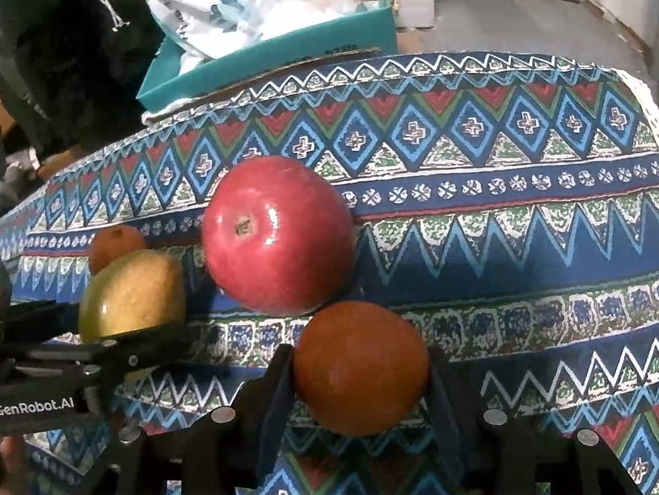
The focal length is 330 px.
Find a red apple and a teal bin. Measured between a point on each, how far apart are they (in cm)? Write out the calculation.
Red apple: pixel (276, 227), depth ≈ 12.1 cm
Teal bin: pixel (367, 29), depth ≈ 30.2 cm
Gap in the image plane ≈ 26.8 cm
Depth gap = 30.2 - 12.1 = 18.1 cm
Distance = sqrt(gap in the image plane^2 + depth gap^2) = sqrt(26.8^2 + 18.1^2) = 32.3 cm
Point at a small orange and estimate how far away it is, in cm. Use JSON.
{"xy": [361, 364], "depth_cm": 9.0}
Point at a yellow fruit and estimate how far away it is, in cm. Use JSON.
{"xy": [138, 292], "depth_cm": 13.2}
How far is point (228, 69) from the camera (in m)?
0.318
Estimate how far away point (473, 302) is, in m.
0.151
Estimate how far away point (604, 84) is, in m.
0.148
